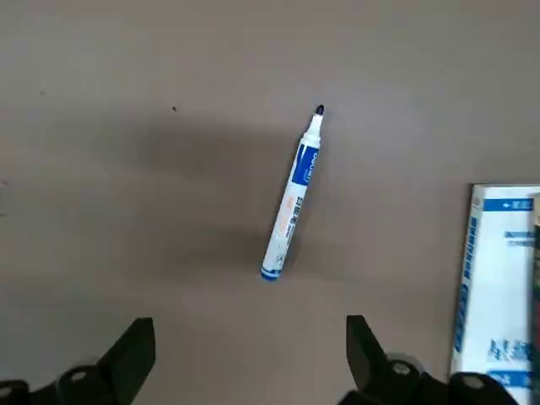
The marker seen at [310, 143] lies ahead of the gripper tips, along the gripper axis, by 89mm.
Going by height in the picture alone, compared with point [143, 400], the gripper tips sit higher.
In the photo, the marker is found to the right of the gripper.
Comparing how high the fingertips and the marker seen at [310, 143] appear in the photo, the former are lower.
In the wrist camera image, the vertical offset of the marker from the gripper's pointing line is 89mm up.
